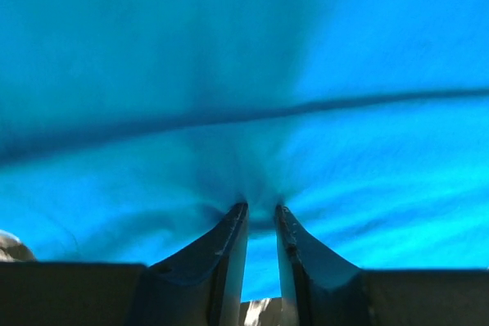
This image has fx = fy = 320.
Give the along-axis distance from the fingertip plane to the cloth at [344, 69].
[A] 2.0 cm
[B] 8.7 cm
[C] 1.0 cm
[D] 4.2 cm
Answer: A
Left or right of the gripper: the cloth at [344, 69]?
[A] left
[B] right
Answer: B
